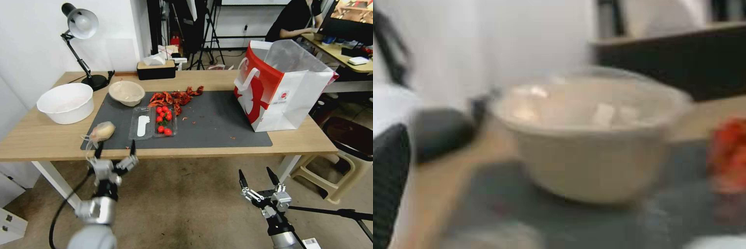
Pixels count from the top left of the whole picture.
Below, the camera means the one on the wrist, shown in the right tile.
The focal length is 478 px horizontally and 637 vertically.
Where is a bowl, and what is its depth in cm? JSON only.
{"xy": [589, 137], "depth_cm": 39.1}
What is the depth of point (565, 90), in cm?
53.1
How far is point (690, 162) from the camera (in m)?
0.50
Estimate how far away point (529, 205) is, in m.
0.46
